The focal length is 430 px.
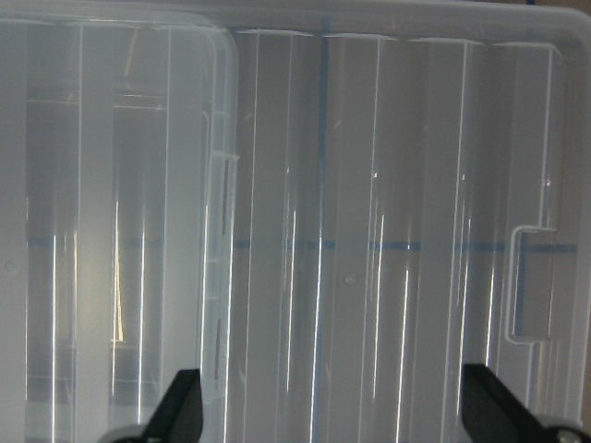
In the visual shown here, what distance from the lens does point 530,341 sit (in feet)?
1.689

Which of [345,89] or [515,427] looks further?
[345,89]

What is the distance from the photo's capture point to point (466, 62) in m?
0.490

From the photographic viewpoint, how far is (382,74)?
19.15 inches

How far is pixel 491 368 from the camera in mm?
515

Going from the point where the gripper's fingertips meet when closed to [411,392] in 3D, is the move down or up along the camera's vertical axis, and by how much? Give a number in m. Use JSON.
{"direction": "down", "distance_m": 0.146}

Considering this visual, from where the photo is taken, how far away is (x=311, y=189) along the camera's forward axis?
49.1 cm

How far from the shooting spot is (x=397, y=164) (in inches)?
19.44

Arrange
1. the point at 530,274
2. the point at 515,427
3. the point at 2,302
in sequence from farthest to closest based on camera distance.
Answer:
the point at 530,274 > the point at 2,302 > the point at 515,427

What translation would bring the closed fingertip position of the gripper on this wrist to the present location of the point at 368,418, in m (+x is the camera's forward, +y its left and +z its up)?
(0.351, -0.073, -0.177)

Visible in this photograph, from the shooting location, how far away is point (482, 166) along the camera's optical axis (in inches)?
19.63

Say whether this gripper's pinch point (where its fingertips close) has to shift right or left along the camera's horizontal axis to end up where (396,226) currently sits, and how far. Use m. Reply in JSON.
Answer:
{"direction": "right", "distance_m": 0.103}

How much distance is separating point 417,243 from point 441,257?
0.033 m

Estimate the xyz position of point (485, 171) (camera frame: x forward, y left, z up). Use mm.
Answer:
(499, -218, 59)

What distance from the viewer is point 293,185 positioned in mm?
489

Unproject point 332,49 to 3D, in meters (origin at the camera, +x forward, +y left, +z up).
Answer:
(0.482, -0.040, 0.193)

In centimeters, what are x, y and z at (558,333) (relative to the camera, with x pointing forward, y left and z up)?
(51.6, -31.4, -13.5)

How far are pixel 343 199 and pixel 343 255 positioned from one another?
0.064 metres

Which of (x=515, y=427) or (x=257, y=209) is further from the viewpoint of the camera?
(x=257, y=209)

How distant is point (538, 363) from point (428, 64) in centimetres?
37.9

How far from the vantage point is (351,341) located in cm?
50.4

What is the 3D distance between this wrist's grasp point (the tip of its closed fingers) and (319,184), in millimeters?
346

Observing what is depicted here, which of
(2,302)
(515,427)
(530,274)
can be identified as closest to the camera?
(515,427)

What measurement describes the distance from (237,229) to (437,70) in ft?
0.953

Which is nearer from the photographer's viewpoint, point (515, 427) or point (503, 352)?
point (515, 427)

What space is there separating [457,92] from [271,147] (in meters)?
0.223

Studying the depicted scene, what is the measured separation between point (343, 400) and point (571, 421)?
0.907 ft
